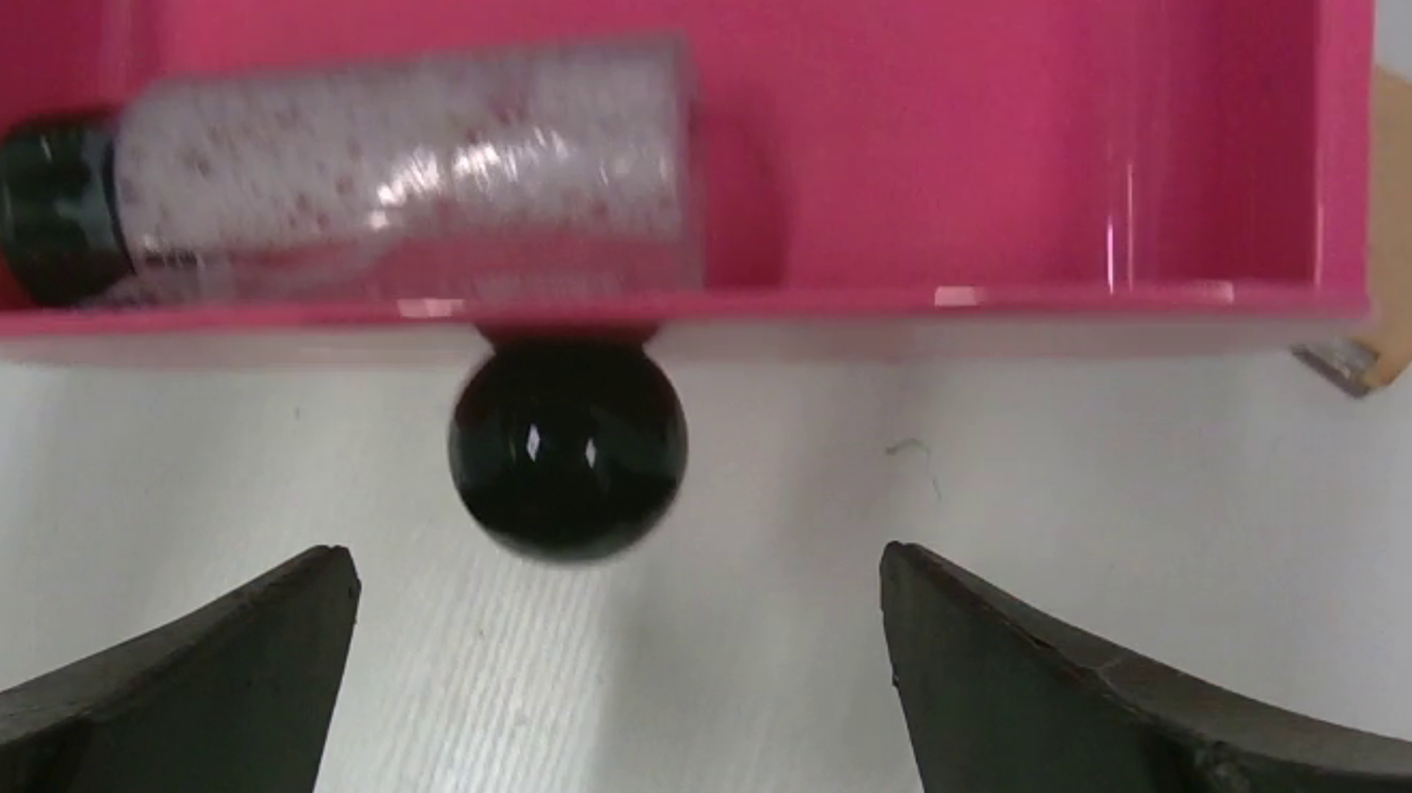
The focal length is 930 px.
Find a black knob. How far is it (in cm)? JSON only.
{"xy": [570, 428], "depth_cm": 10.9}
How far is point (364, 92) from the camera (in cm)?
11.4
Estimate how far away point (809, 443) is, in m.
0.239
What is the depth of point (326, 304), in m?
0.111
